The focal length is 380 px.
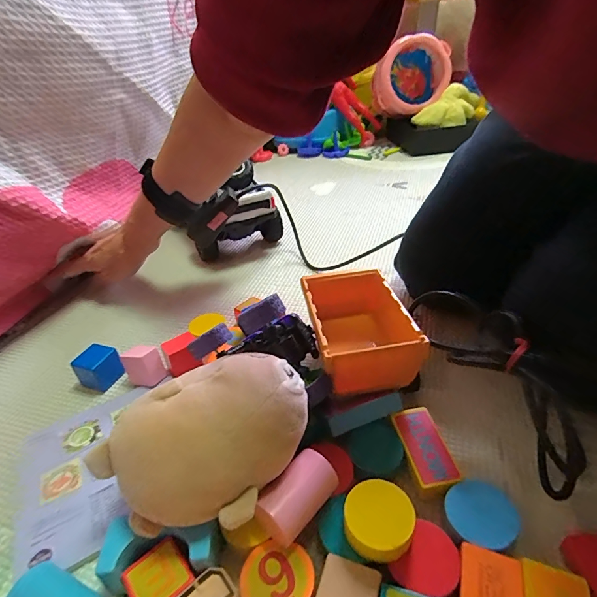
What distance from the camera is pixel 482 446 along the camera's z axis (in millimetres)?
280

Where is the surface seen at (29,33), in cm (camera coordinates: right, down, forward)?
(-24.8, -24.3, 34.6)

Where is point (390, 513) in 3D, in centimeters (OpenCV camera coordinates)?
(5.1, 12.0, 21.6)

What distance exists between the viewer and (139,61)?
0.486m

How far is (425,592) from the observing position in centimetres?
19.6

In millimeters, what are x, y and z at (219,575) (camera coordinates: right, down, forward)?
(-42, 147, 205)

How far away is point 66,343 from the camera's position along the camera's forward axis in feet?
1.374

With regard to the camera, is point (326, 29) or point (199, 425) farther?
point (326, 29)

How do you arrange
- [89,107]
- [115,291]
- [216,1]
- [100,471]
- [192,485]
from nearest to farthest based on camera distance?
[192,485]
[100,471]
[216,1]
[89,107]
[115,291]

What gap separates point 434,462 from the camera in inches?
10.07

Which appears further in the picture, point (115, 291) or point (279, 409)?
point (115, 291)

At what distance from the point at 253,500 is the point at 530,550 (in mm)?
164

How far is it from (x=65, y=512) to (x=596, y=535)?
0.322 metres

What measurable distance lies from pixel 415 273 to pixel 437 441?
0.164m

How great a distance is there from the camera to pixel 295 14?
8.98 inches

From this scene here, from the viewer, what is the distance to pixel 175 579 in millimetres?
205

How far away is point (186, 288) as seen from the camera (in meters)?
0.501

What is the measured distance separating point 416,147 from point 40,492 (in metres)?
1.045

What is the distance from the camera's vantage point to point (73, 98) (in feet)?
1.328

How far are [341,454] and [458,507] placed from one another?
0.246ft

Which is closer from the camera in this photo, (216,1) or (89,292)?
(216,1)

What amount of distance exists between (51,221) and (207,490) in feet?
1.121

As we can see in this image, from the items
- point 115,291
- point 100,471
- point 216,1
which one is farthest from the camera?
point 115,291
